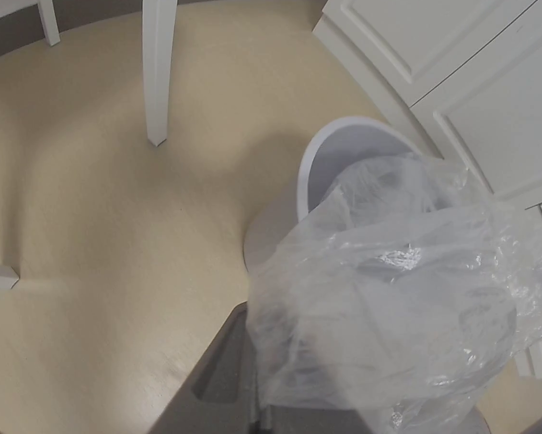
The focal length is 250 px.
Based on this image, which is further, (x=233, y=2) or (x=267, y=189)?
(x=233, y=2)

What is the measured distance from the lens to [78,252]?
31.2cm

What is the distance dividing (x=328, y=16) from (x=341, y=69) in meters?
0.173

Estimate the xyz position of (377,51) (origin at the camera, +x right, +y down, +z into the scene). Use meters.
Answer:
(0.303, -0.445, 0.560)

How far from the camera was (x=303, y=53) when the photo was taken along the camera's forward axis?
623 mm

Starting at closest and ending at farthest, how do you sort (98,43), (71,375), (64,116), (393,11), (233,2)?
(71,375) < (64,116) < (98,43) < (393,11) < (233,2)

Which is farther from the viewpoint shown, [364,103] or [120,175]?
[364,103]

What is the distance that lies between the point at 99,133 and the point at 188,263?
0.276 meters

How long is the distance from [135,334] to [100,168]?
0.268m

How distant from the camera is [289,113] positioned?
21.04 inches

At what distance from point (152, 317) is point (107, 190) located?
0.211m

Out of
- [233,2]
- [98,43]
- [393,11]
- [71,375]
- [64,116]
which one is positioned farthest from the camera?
[233,2]

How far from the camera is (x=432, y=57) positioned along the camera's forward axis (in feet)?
1.541

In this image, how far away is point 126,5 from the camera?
40.7 centimetres

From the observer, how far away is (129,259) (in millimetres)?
342

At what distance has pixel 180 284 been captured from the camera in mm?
365

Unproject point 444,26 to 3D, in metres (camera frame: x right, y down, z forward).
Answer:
(0.418, -0.423, 0.401)

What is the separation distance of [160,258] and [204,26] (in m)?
0.582

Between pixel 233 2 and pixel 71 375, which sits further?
pixel 233 2

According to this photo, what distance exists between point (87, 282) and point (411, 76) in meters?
0.828

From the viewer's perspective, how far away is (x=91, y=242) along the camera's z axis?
324mm

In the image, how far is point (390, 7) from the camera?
1.503 ft

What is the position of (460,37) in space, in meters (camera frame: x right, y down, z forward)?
(0.448, -0.390, 0.390)
